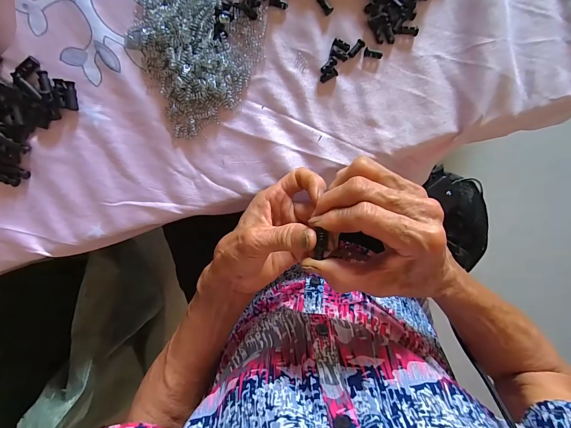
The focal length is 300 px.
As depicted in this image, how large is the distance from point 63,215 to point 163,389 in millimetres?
200

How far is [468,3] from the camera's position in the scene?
0.909 feet

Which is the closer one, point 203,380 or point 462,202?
point 203,380

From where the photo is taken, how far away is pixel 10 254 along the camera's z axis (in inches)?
11.23

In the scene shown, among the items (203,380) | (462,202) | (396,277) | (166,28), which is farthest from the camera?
(462,202)

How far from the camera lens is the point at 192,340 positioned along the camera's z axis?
0.30 m

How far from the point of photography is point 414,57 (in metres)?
0.29

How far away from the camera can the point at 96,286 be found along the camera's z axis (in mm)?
456

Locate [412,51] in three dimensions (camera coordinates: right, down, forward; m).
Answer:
(0.122, -0.156, 0.286)

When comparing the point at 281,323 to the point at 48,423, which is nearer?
the point at 281,323

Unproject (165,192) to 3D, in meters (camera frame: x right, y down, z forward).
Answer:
(-0.118, -0.021, 0.290)

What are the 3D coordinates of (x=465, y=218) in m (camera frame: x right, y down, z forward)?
(0.383, 0.010, 0.647)

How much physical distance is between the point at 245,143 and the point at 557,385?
37.7 centimetres

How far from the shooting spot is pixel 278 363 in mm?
277

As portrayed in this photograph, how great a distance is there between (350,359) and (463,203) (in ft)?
1.73

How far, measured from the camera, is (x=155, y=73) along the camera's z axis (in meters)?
0.27

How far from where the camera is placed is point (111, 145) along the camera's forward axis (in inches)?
10.92

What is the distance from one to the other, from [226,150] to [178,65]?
0.275 feet

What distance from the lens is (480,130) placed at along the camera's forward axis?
0.50 m

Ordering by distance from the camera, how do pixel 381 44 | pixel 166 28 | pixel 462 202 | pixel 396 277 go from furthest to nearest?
1. pixel 462 202
2. pixel 381 44
3. pixel 166 28
4. pixel 396 277

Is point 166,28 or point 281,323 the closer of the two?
point 166,28

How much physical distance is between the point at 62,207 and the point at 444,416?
37.1cm

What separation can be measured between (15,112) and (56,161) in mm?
49
